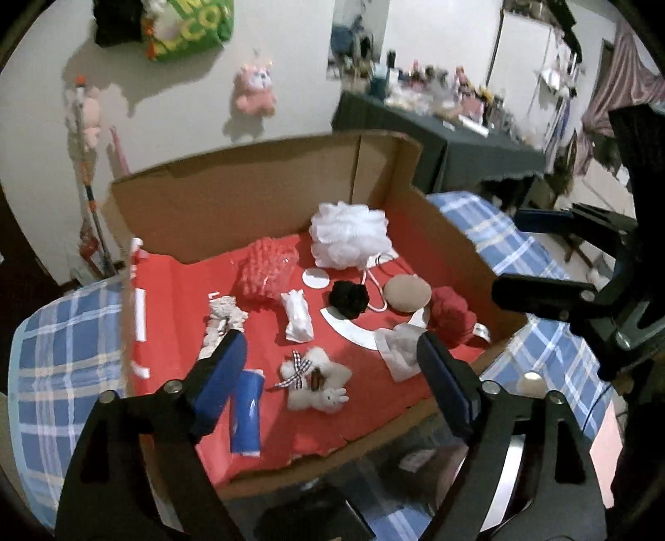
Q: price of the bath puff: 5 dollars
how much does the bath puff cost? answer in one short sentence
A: the bath puff costs 5 dollars.
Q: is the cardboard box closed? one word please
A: no
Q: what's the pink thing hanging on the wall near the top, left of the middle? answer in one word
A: plushie
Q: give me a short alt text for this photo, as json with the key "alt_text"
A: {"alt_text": "an open cardboard box lined in red with assorted soft items inside, on a blue plaid cloth, with black gripper arms in front"}
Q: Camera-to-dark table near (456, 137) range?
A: 0.725m
